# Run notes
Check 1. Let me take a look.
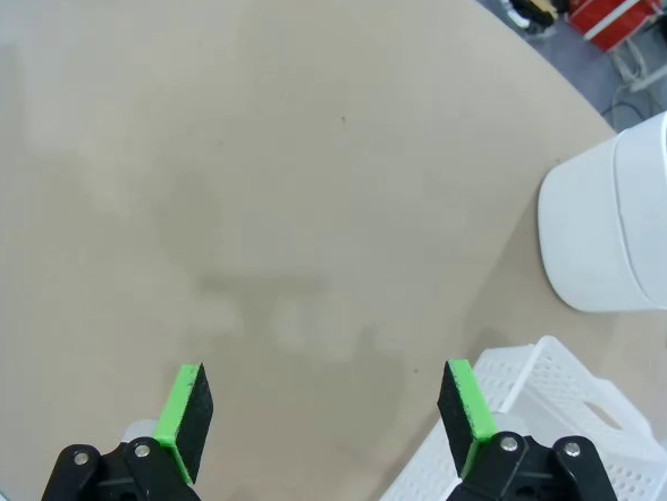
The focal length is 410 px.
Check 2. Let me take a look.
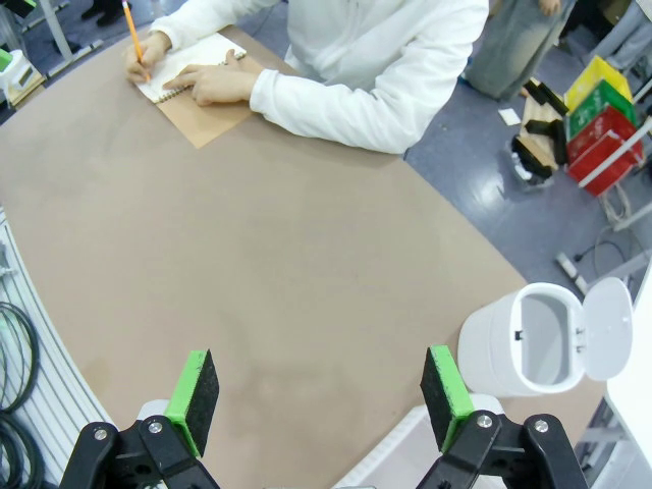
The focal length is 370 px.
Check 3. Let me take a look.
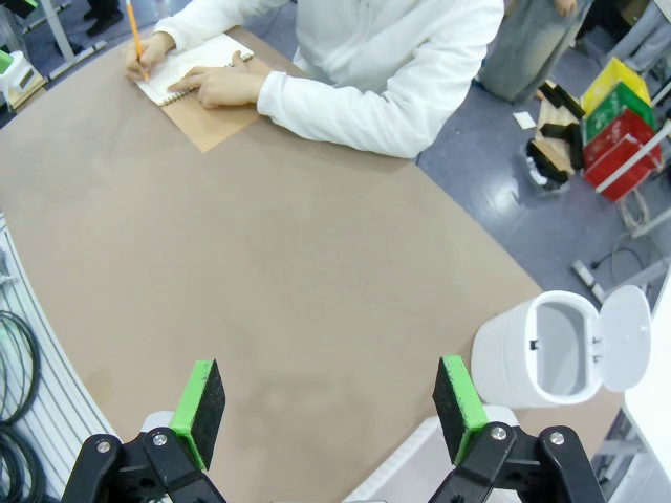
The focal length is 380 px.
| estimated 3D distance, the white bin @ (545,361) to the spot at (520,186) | 154 cm. |
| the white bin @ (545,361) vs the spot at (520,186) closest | The white bin @ (545,361). |
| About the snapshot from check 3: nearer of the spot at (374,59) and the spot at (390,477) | The spot at (390,477). |
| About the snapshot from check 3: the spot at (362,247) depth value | 54 cm. |
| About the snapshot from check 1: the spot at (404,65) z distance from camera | 31 cm. |
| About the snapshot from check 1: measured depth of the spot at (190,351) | 25 cm. |
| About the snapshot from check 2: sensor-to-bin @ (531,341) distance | 48 cm. |
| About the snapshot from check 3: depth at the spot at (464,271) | 54 cm. |
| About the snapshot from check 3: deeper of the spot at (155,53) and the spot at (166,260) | The spot at (155,53). |
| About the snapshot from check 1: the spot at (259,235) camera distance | 27 cm. |
